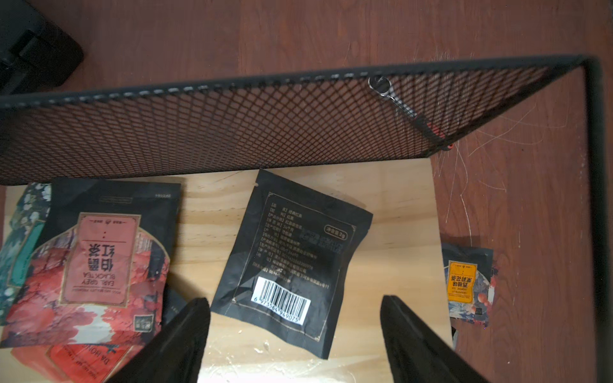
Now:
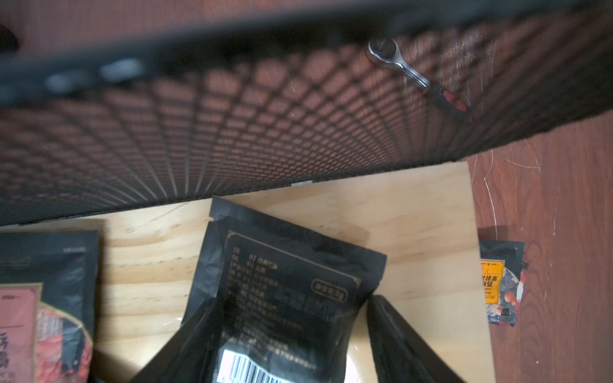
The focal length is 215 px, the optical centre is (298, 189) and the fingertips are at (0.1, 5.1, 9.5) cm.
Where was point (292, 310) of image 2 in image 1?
[310, 245]
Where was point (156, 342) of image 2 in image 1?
[210, 267]
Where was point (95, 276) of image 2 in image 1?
[175, 215]
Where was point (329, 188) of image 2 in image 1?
[338, 168]
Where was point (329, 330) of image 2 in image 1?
[334, 258]
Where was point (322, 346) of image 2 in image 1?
[329, 270]
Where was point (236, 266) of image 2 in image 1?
[272, 216]
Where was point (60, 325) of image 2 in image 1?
[150, 244]
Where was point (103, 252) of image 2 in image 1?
[181, 200]
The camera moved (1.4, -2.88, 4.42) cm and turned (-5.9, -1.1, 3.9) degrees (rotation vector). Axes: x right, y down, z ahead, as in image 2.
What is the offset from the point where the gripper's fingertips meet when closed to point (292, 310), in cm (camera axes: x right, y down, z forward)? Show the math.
In image 1: (310, 245)
Lens distortion: small
Corrected for the turn = (310, 245) rotated by (5.9, 1.1, -3.9) degrees = (317, 221)
Disparity in y = 221 - 310 = -89 px
Pixels from centre = 221 - 189 = 32 px
Depth = (focal length * move down - pixels from centre * move ahead) / disparity = (215 * (-2.88) - 32 * 4.42) / (-89) = (-619.2 - 141.44) / (-89) = -760.64 / (-89) = 8.5 cm
Right of the camera ~ -0.2 cm
Down from the camera ~ 4.5 cm
From the fingertips = (right, down, depth) - fingertips = (-0.2, 4.5, 8.5) - (0.1, 5.1, 9.5) = (-0.3, -0.6, -1.0) cm
Between the fingers? yes
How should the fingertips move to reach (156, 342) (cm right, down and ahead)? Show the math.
In image 1: (210, 267)
Lens distortion: small
Corrected for the turn = (210, 267) rotated by (5.9, 1.1, -3.9) degrees = (222, 248)
Disparity in y = 248 - 342 = -94 px
Pixels from centre = 248 - 189 = 59 px
Depth = (focal length * move down - pixels from centre * move ahead) / disparity = (215 * (-2.88) - 59 * 4.42) / (-94) = (-619.2 - 260.78) / (-94) = -879.98 / (-94) = 9.4 cm
Right of the camera ~ -6.2 cm
Down from the camera ~ 6.2 cm
From the fingertips = (right, down, depth) - fingertips = (-6.2, 6.2, 9.4) - (0.1, 5.1, 9.5) = (-6.3, 1.1, -0.1) cm
Between the fingers? no
